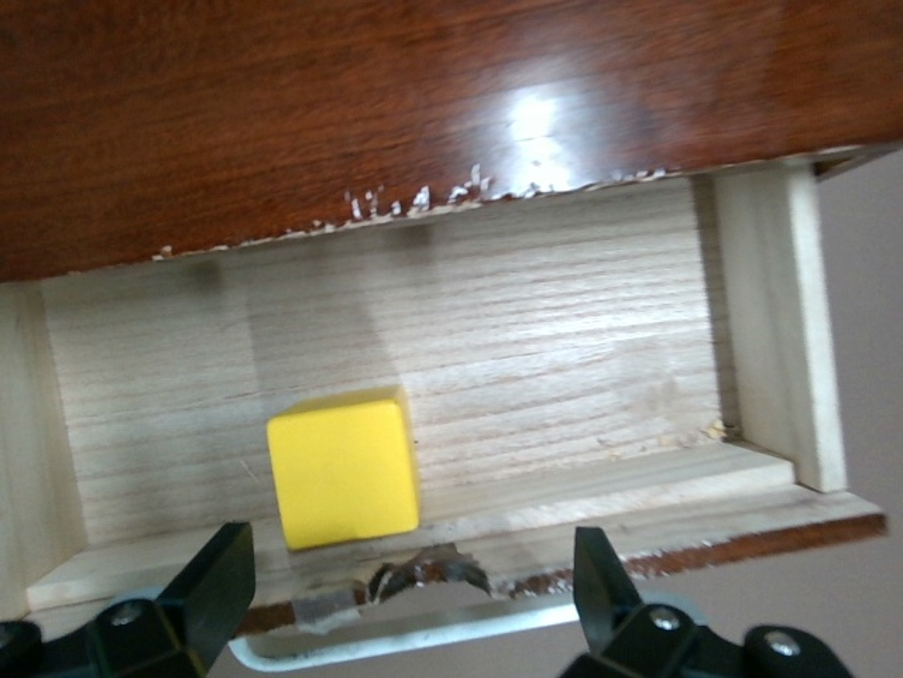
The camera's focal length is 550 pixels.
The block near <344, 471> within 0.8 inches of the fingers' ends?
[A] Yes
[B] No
B
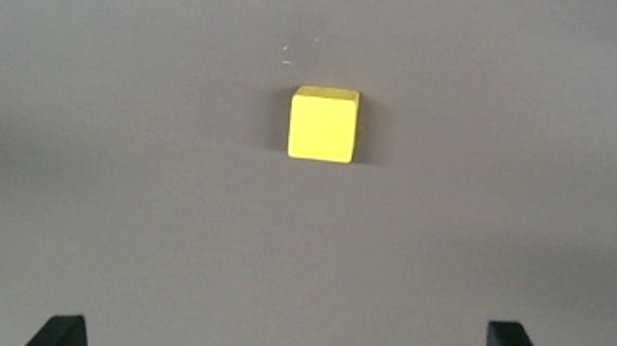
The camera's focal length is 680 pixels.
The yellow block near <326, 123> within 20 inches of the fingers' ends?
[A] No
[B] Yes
B
